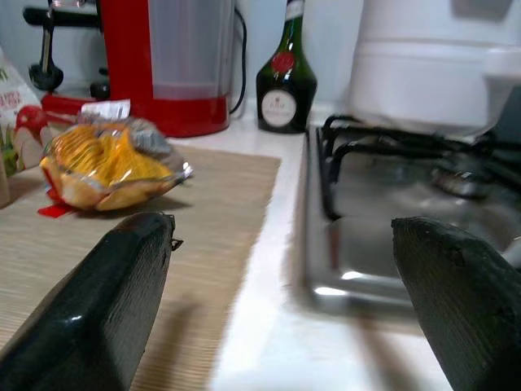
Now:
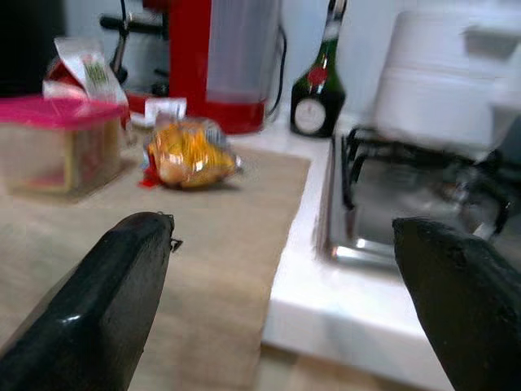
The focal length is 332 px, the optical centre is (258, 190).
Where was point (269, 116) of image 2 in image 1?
[234, 113]
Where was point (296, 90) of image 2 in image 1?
[261, 81]
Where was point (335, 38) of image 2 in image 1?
[300, 17]
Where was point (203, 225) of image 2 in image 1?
hidden
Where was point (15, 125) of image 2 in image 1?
out of view
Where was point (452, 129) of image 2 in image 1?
[442, 108]
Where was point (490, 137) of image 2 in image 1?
[486, 115]
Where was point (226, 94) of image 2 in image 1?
[177, 89]
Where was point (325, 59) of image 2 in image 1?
[290, 43]
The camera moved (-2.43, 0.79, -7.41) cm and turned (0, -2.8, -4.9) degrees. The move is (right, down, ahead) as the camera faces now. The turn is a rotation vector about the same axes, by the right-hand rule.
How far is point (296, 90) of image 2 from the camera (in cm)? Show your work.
In image 1: (261, 81)
Lens distortion: small
With the camera's turn undone = (261, 81) rotated by (0, 2.8, 4.9) degrees = (287, 82)
Disparity in x = 287 − 296 = -9 px, too small to triangulate
Depth by eye ≈ 59.7 cm
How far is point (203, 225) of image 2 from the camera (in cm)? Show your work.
In image 1: hidden, so can't triangulate
Depth by eye ≈ 24.9 cm
